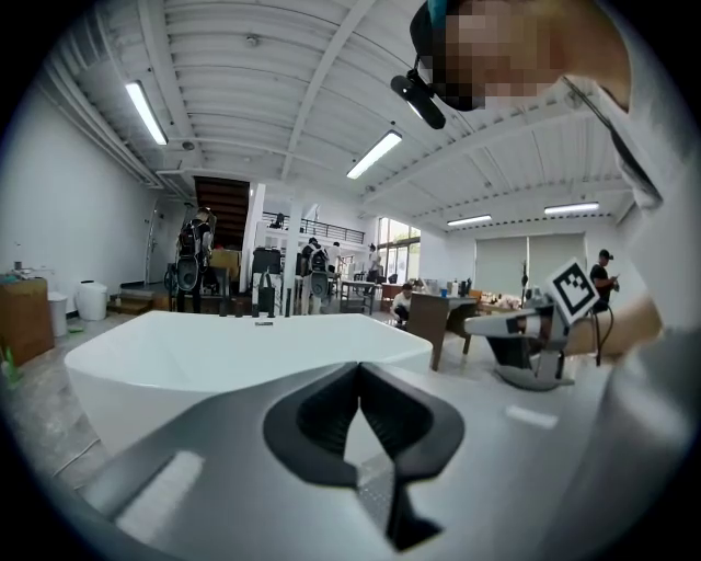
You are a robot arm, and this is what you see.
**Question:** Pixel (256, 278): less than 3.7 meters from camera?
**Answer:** yes

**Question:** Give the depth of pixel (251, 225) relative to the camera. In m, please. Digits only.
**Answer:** 2.88

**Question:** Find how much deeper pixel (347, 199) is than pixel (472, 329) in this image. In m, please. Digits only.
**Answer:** 3.36

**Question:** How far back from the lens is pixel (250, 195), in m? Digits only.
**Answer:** 3.08

